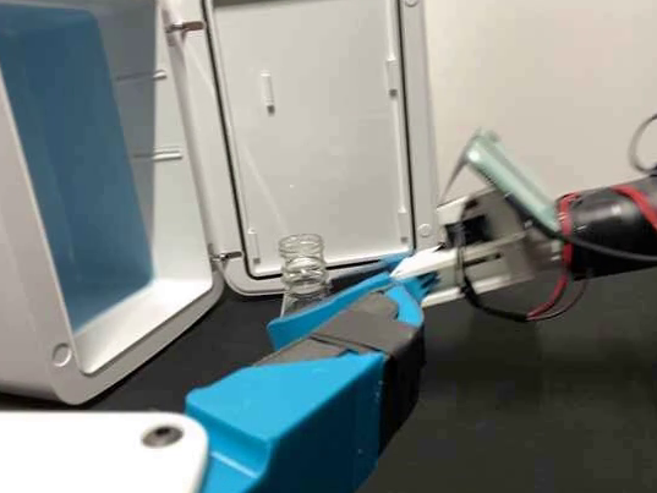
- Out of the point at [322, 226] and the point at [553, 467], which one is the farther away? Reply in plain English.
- My answer is the point at [322, 226].
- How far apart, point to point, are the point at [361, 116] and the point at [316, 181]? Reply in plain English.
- Best guess: 0.090 m.
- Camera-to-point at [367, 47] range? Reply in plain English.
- About 0.605 m from the camera.
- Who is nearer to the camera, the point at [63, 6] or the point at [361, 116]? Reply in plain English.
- The point at [63, 6], I think.
